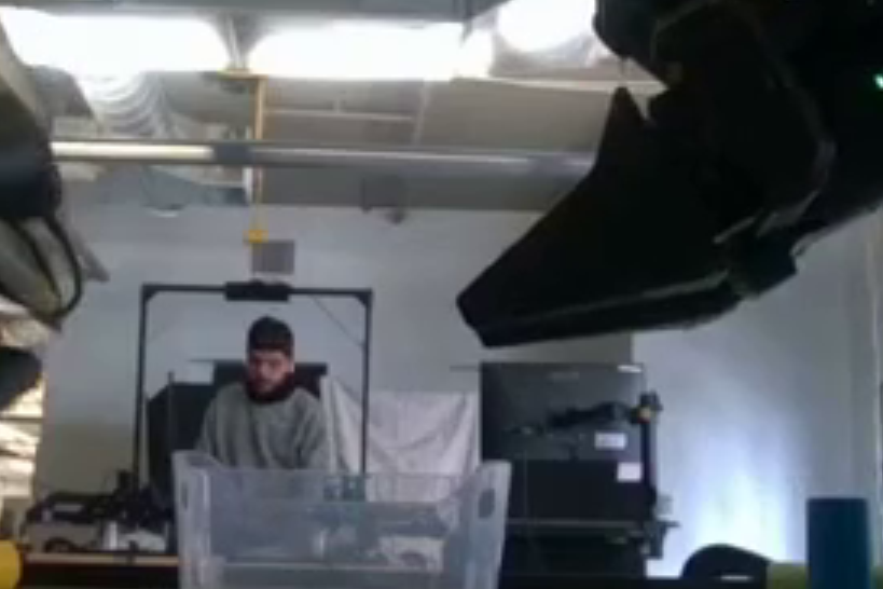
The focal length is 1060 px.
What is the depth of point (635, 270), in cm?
30.1
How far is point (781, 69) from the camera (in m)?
0.24
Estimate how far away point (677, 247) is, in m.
0.29
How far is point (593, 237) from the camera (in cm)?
30.9
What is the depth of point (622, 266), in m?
0.30
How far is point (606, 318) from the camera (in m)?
0.37
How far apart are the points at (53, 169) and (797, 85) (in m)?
0.48
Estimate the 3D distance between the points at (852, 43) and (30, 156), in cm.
45.3
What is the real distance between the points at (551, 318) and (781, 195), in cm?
13.0
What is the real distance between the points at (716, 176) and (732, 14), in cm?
4.5
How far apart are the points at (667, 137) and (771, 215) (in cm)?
5.0
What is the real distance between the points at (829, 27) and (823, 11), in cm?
0.6
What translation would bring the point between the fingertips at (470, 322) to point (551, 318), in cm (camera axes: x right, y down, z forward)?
3.0, -0.3, 1.6
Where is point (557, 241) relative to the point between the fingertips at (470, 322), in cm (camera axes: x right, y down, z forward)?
2.1, -1.9, -4.1
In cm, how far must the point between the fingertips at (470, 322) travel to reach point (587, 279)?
5.3
